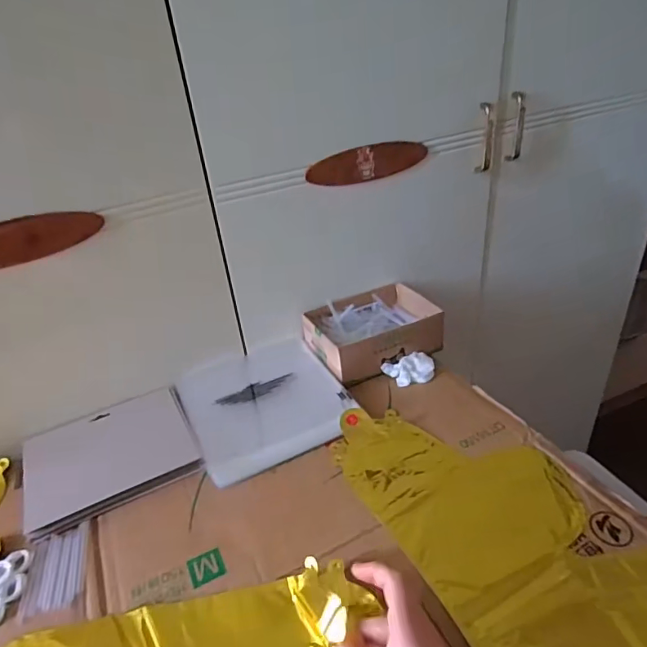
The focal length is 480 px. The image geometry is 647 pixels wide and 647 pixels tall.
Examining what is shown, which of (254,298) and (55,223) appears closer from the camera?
(55,223)

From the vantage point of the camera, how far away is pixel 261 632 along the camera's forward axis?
1.390 feet

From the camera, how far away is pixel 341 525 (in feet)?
1.676

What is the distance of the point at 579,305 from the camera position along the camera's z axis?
1.366 m

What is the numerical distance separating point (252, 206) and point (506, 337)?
46.01 inches

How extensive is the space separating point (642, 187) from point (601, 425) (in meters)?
1.756

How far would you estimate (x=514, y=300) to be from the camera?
1575 millimetres

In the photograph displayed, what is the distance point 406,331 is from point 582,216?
924mm

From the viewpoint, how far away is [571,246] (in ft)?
4.523

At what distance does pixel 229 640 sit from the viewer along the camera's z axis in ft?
1.383

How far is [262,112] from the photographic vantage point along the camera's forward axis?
0.724m

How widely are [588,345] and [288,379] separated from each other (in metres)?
1.026

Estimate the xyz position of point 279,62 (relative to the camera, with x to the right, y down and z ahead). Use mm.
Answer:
(-64, -381, 703)

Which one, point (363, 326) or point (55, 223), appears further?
point (363, 326)

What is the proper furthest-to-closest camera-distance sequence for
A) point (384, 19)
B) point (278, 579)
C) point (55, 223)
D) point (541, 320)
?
point (541, 320)
point (384, 19)
point (55, 223)
point (278, 579)

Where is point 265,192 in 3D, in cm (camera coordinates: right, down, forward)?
(-8.8, -20.0, 73.5)

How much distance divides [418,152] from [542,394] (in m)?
1.085

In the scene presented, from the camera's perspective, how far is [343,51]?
71.2 centimetres

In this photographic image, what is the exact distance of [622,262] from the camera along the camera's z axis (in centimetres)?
122.0

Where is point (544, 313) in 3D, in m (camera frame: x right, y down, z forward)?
(0.679, -0.031, 1.481)

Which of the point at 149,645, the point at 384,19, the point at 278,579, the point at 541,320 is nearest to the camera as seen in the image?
the point at 149,645

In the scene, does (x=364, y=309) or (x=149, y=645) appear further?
(x=364, y=309)

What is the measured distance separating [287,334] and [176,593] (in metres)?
0.416
